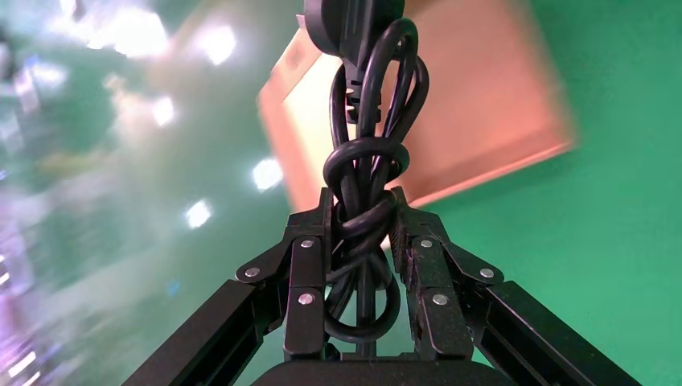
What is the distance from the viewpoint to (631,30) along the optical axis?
0.303 m

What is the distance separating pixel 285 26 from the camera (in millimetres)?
518

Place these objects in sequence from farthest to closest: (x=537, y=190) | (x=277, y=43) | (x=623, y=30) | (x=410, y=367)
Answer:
(x=277, y=43) > (x=537, y=190) > (x=623, y=30) > (x=410, y=367)

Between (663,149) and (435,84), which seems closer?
(663,149)

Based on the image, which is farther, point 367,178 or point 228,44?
point 228,44

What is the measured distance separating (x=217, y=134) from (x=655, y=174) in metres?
0.641

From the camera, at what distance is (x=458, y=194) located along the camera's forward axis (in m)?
0.423

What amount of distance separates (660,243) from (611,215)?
0.145 feet

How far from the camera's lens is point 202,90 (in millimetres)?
667

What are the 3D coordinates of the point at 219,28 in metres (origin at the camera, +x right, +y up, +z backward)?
(-0.212, 0.292, -0.601)

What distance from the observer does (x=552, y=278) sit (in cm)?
38.4

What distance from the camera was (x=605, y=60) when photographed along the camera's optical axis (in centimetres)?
31.7

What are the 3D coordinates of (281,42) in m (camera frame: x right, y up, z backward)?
(-0.091, 0.236, -0.530)

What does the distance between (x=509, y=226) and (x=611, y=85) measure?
0.549 ft

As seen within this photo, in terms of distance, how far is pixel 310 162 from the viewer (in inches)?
21.65

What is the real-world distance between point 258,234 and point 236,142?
0.178 metres

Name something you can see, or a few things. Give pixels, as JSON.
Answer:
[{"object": "power cord", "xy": [366, 202]}]

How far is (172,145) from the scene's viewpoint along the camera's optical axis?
772 mm
